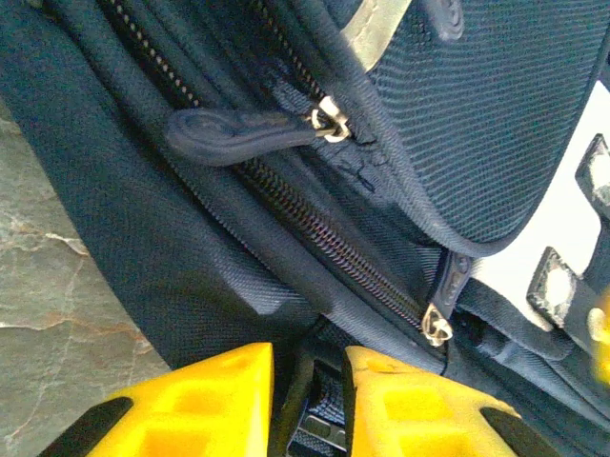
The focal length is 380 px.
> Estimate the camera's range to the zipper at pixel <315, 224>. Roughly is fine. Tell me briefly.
Maybe 0.09 m.
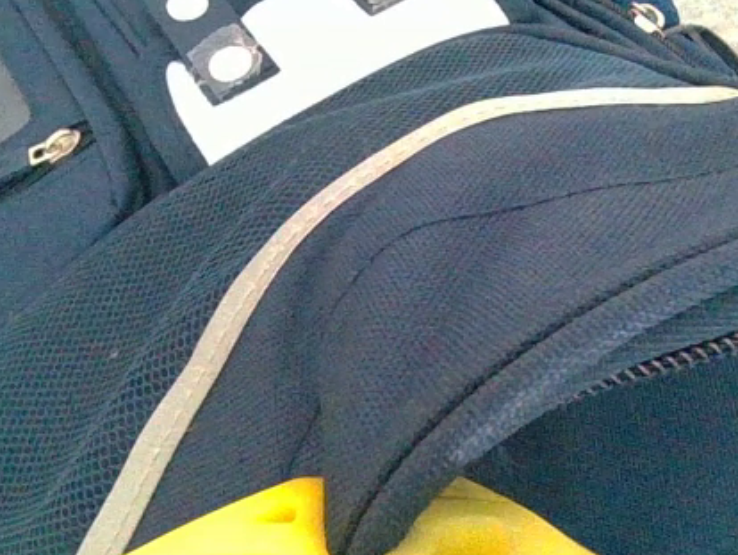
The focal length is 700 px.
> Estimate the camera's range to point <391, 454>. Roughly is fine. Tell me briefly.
Maybe 0.08 m.
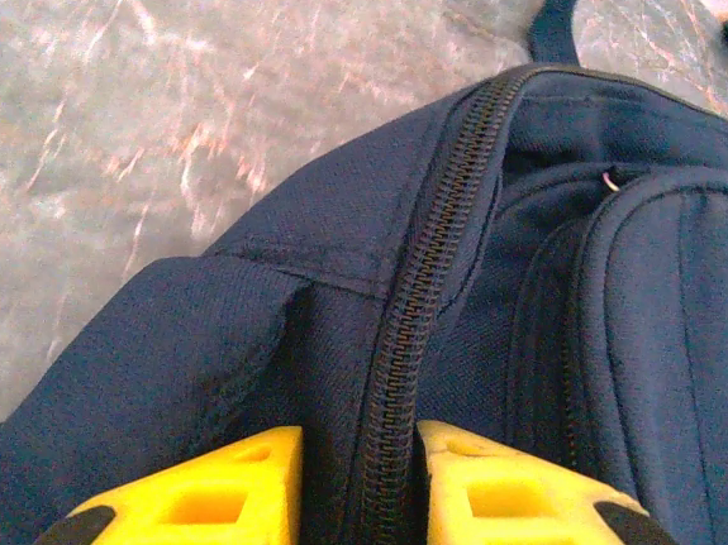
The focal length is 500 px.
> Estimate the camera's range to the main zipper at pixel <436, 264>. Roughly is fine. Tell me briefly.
Maybe 0.08 m.
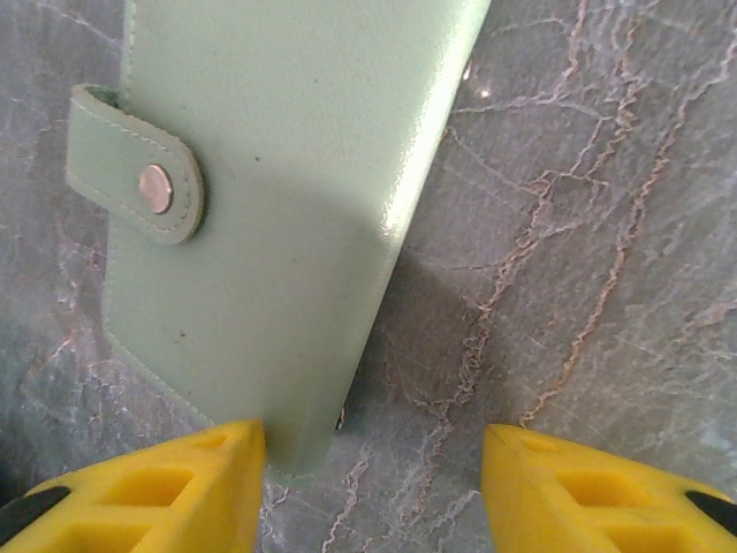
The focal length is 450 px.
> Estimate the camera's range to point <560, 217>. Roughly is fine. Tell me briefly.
Maybe 0.08 m.
